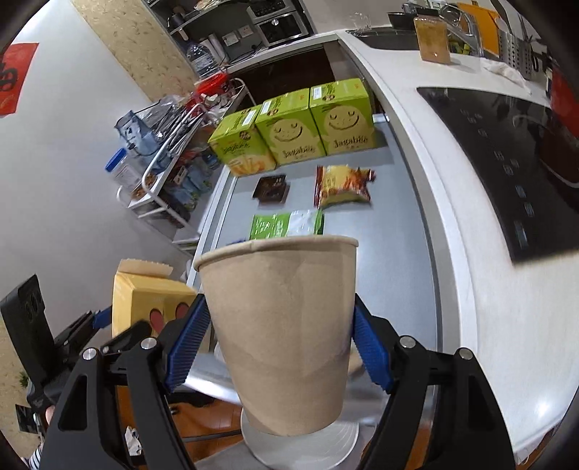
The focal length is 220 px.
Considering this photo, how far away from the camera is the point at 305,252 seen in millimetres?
80

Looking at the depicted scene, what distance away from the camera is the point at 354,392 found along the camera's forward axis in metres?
0.20

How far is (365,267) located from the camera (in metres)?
0.27

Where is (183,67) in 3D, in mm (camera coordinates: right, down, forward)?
(-575, -1067, 946)

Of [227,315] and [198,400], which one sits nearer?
[227,315]

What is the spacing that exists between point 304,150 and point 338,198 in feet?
0.46

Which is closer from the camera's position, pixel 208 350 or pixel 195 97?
pixel 208 350

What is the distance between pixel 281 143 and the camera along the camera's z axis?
39.5 cm

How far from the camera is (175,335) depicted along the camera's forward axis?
0.250ft

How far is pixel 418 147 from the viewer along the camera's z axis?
181 millimetres

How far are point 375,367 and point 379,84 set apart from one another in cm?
39.6

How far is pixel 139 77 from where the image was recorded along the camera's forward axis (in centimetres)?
69.7

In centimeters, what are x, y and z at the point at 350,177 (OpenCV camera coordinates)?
(10.5, -9.8, 30.7)

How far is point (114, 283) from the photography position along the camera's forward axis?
19.3cm

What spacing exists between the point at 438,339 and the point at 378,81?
1.310 feet

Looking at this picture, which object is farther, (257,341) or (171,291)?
(171,291)

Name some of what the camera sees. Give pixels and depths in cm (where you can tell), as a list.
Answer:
- black hob (507, 162)
- brown paper cup (282, 325): 7.8 cm

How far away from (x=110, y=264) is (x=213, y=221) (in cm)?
49.6
